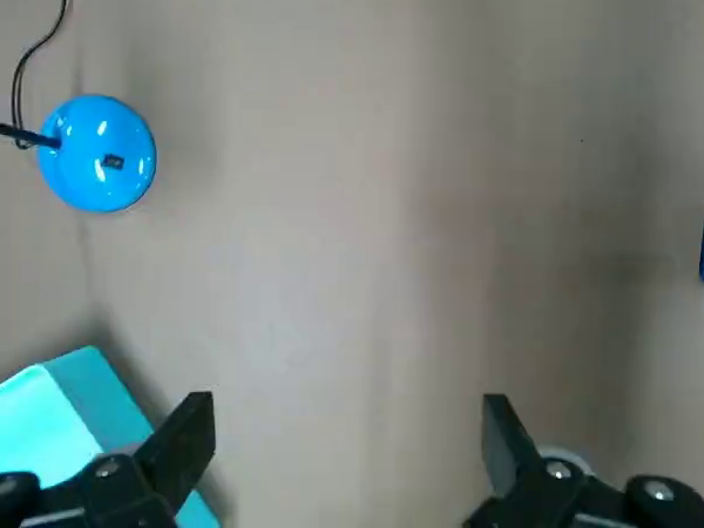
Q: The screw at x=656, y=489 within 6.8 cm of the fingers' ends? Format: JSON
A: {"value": false}
